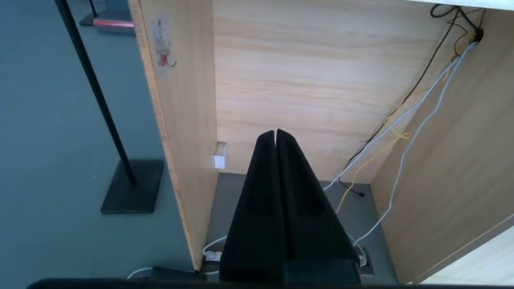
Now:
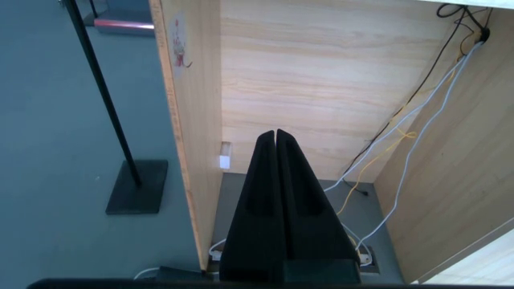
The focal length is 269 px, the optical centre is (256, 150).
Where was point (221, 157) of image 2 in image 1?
[215, 157]
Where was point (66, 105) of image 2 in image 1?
[63, 104]
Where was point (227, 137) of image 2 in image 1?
[222, 137]
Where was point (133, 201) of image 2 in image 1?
[128, 201]
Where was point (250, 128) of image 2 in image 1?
[245, 128]
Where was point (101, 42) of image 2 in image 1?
[97, 41]
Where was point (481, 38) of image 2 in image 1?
[475, 39]
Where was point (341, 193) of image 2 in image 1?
[337, 193]
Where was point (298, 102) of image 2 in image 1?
[292, 102]
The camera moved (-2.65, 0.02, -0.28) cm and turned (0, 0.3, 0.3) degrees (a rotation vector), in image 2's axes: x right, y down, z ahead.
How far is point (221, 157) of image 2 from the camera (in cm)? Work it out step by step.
Same point in image 1: (215, 157)
Lens distortion: small
Corrected for the turn = (215, 157) rotated by (0, -0.3, -0.3) degrees = (214, 157)
Disparity in x = 214 - 221 = -7 px, too small to triangulate
Estimated depth ≈ 107.9 cm
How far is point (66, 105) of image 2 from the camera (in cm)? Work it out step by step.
Same point in image 1: (63, 104)
Lens distortion: small
Corrected for the turn = (63, 104) rotated by (0, -0.3, -0.3) degrees = (61, 105)
Disparity in x = 61 - 66 = -5 px, too small to triangulate
Estimated depth ≈ 141.2 cm
